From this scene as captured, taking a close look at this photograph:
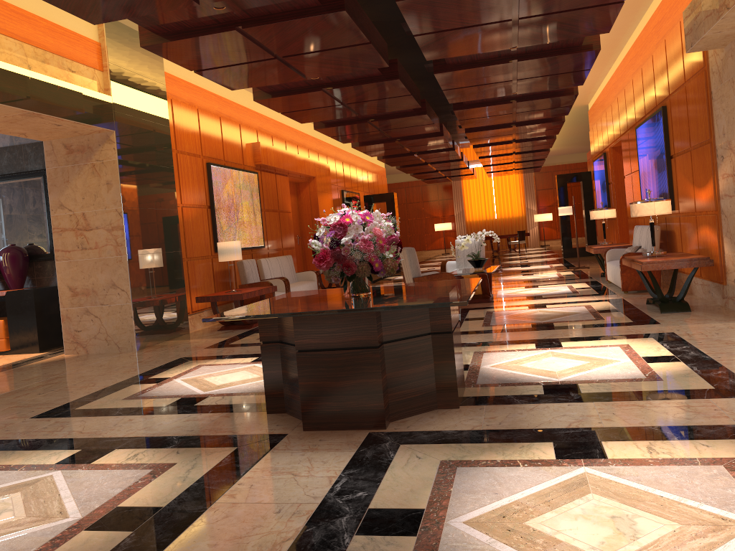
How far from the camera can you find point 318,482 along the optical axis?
3.03 meters

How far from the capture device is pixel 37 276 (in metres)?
9.39

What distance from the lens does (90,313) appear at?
26.3 ft

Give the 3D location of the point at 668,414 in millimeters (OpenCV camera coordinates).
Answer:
(1690, 922, 3569)

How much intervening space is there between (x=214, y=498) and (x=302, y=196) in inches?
508

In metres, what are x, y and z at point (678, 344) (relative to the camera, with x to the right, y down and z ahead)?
(2.65, 0.80, 5.41)

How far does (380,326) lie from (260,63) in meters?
4.63

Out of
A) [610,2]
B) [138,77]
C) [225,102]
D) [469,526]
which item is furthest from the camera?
[225,102]

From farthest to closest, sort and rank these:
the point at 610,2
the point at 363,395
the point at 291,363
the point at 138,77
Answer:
the point at 138,77 > the point at 610,2 > the point at 291,363 > the point at 363,395

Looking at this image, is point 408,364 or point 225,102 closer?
point 408,364

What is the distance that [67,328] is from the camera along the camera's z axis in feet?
26.6

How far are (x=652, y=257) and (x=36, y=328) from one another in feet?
26.0

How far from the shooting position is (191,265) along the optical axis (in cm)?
949

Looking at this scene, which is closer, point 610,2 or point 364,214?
point 364,214

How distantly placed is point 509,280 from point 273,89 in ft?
21.3

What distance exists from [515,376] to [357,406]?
1.54 metres

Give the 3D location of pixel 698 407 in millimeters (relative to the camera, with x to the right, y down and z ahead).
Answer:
(1892, 902, 3634)

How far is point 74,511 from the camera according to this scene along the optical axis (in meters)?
2.95

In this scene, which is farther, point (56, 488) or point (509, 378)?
point (509, 378)

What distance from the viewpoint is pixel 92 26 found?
773 cm

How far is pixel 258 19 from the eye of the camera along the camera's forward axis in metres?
6.16

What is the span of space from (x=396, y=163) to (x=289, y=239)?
20.6 feet

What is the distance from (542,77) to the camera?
31.0 ft
